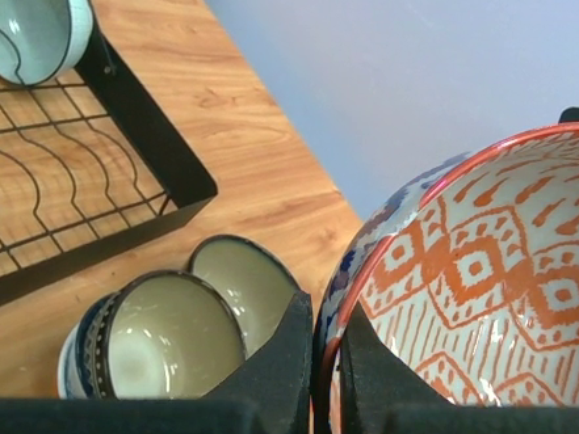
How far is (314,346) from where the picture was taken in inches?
4.49

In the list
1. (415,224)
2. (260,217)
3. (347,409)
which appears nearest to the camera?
(347,409)

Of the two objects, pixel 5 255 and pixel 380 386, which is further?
pixel 5 255

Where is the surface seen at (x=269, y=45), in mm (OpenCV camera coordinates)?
(-29, -271, 910)

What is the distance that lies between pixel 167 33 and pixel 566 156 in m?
0.695

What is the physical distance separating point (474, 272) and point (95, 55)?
45.4 cm

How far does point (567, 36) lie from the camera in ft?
2.298

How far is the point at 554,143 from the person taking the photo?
128 mm

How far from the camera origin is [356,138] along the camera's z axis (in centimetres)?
86.1

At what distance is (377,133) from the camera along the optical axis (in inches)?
33.22

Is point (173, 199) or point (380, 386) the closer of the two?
point (380, 386)

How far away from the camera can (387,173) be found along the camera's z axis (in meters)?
0.844

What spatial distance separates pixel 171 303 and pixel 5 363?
10.8 cm

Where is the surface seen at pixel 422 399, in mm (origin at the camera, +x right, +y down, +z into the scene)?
(19, 26, 80)

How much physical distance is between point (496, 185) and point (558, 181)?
0.053ft

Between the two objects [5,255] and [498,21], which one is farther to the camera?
[498,21]

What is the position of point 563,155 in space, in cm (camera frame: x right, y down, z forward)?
(6.7, -1.5, 13.5)

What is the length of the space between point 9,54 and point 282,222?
0.327 m

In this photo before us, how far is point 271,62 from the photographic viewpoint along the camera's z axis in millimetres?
914

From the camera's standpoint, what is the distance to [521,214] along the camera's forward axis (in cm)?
16.0

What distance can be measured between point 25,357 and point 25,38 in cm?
27.9

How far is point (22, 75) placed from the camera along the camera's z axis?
0.488 m

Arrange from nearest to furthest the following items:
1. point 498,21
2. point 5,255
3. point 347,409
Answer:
point 347,409 < point 5,255 < point 498,21
